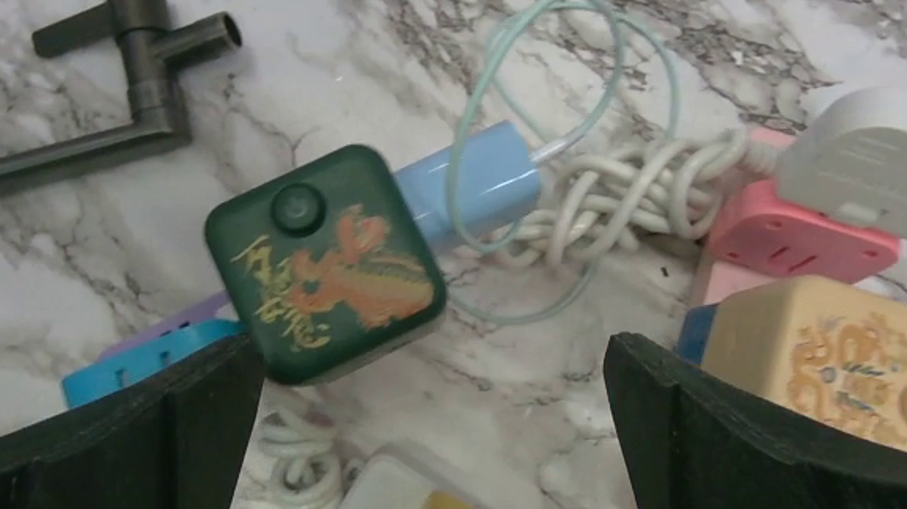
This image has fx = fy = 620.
<question>To avoid crossing, the arm entering from the image's right edge should take which object, the light blue plug seen at 469,178 or the white plug seen at 877,154?</question>
<answer>the white plug</answer>
<question>If I push the pink strip from its right side, will it move away from the centre or toward the centre of the photo?</question>
<answer>toward the centre</answer>
<question>Treating the picture as a map oriented with north at the top, which is further south: the beige cube seen at 830,351 or the green dragon-printed cube seen at 327,264?</question>
<answer>the beige cube</answer>
<question>In a frame centered on the pink strip with image x pointing right, is the x coordinate of the green dragon-printed cube seen at 327,264 negative or positive?</question>
<answer>negative</answer>
<question>Would pulling the light blue plug seen at 469,178 toward the green dragon-printed cube seen at 327,264 mean dragging it to the right in the image?</question>
<answer>no</answer>
<question>If a cord tied at the lens exactly reached the pink strip, would it be too short for the green dragon-printed cube seen at 327,264?</question>
<answer>no</answer>
